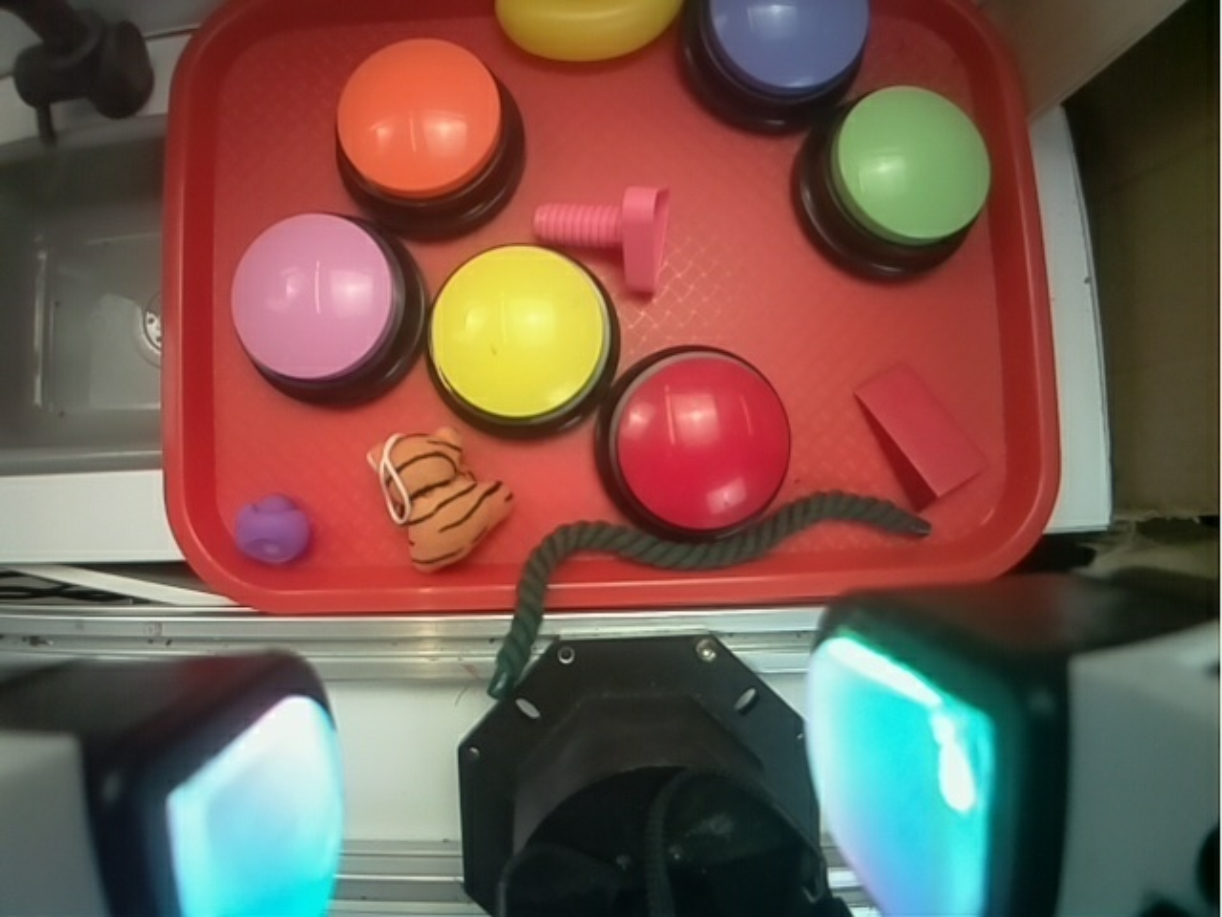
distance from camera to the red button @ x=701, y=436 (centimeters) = 25.7
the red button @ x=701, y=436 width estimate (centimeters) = 7.9
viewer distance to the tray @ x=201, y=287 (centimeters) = 29.4
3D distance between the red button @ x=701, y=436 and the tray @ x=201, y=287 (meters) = 0.246
